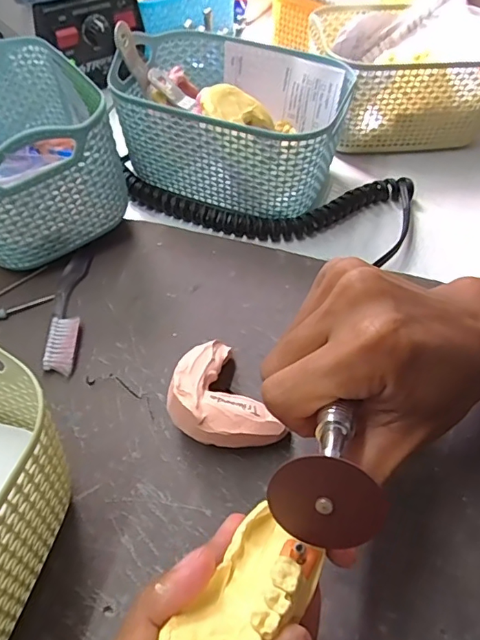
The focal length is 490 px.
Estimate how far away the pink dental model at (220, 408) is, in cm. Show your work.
Endpoints: (194, 346), (263, 446)
True size ≈ 6.5 cm
Size in the image = √((263 - 194)² + (446 - 346)²) = 121 px
Depth = focal length · true size / size in the image = 490 · 6.5 / 121 = 26.3 cm
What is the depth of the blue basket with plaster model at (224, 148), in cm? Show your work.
Endpoints: (108, 89), (339, 139)
True size ≈ 18.5 cm
Size in the image = √((339 - 108)² + (139 - 89)²) = 236 px
Depth = focal length · true size / size in the image = 490 · 18.5 / 236 = 38.4 cm
